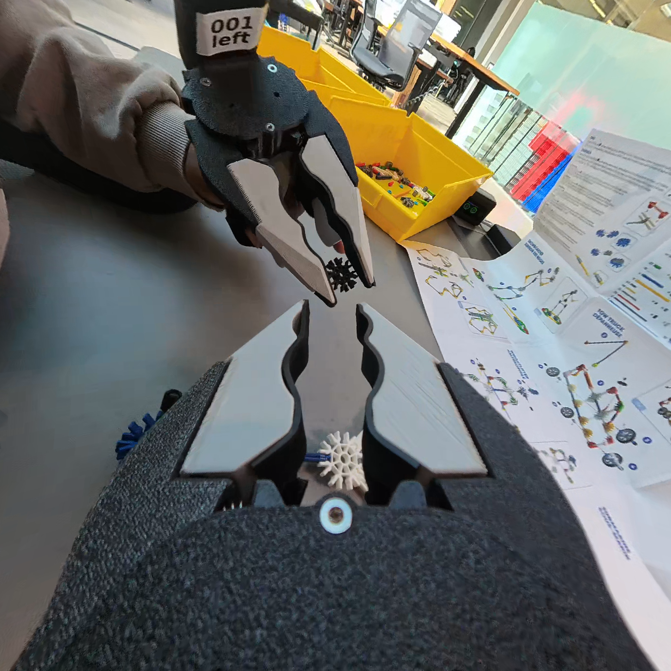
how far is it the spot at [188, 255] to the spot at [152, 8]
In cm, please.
Close to 416.4 cm.
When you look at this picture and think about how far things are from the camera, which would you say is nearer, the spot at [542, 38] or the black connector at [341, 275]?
The closer one is the black connector at [341, 275].
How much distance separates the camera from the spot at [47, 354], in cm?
17.1 cm.
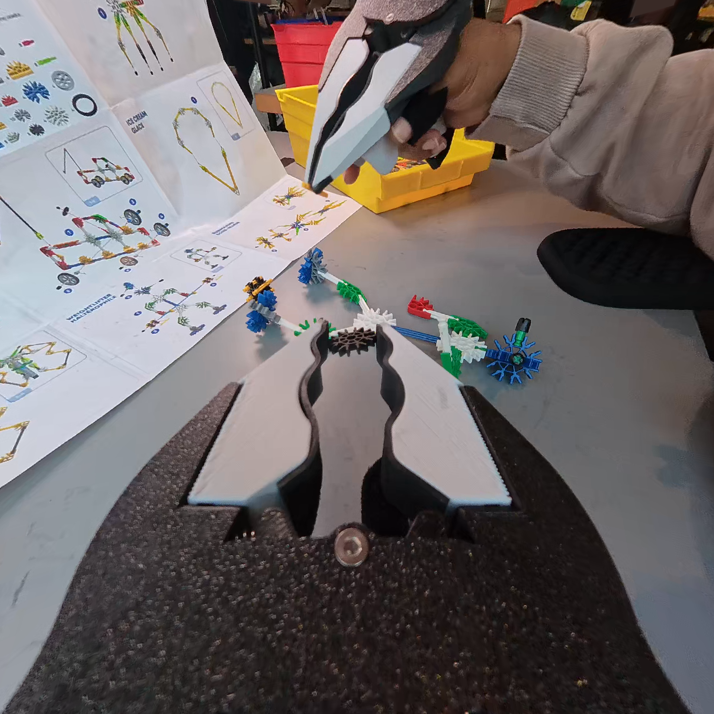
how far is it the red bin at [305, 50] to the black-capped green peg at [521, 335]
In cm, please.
Close to 73.0 cm.
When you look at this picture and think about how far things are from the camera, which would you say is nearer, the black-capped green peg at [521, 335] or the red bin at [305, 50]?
The closer one is the black-capped green peg.
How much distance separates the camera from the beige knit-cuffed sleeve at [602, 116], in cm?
24.8 cm.
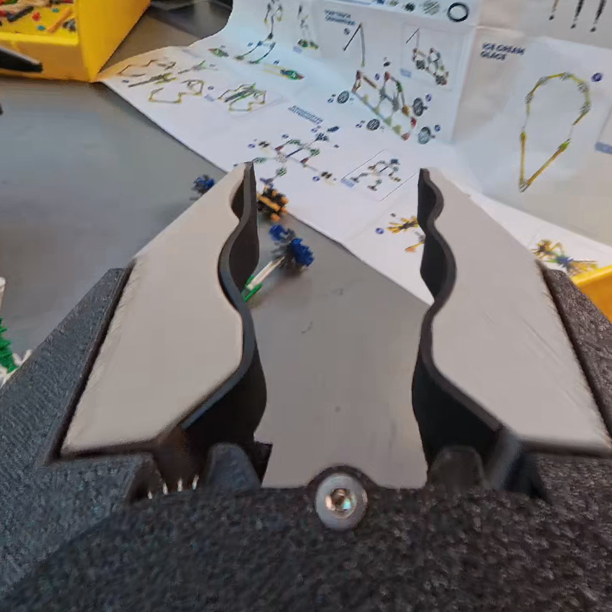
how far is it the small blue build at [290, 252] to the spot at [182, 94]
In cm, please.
Close to 28.0 cm.
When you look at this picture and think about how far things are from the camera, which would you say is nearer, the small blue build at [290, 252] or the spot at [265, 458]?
The closer one is the spot at [265, 458].
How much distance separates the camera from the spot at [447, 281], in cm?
9.2 cm.
